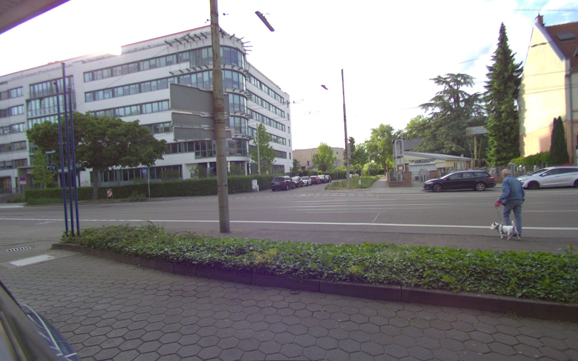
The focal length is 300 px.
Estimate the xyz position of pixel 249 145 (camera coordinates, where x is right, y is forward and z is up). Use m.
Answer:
(-5.97, 51.10, 5.60)

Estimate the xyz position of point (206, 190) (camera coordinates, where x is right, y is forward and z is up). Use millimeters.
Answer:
(-8401, 32226, -1199)

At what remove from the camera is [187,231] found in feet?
34.5

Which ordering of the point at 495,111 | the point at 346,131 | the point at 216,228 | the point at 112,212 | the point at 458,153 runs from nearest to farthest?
1. the point at 216,228
2. the point at 112,212
3. the point at 346,131
4. the point at 495,111
5. the point at 458,153

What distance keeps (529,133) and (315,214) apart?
34.9 metres

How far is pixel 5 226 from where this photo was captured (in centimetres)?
1608

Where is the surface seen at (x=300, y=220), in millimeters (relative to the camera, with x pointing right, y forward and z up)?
(637, 11800, -1570)

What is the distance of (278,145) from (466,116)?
49.1 m

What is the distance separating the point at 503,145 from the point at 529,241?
40.0 meters

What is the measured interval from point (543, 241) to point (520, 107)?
3971cm

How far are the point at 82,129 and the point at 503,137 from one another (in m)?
49.1

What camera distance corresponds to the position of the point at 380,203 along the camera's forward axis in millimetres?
16383

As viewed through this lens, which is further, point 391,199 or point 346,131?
point 346,131

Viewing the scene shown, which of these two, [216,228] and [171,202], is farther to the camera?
[171,202]

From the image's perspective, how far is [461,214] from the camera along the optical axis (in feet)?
35.7

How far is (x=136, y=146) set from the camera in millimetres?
31388

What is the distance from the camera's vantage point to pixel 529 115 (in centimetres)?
3450

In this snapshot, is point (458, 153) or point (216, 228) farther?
point (458, 153)

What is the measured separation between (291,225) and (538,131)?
35073 millimetres

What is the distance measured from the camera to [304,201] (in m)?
20.8

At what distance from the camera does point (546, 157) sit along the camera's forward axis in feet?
89.6

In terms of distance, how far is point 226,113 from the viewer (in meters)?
9.80

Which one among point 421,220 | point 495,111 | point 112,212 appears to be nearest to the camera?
point 421,220
